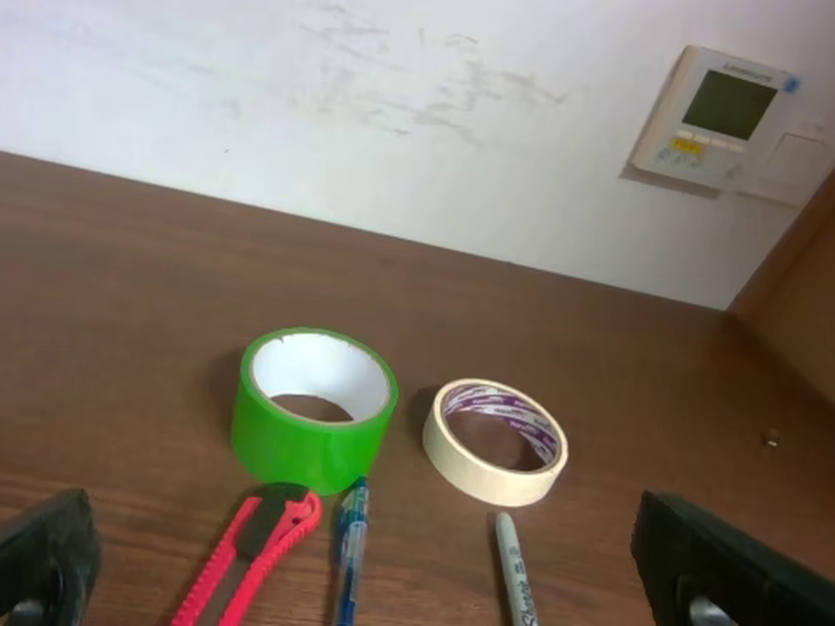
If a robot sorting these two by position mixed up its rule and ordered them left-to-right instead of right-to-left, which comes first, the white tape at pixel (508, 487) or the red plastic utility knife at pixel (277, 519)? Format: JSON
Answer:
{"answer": "the red plastic utility knife"}
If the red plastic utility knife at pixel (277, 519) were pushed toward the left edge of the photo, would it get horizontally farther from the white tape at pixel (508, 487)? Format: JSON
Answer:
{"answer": "yes"}
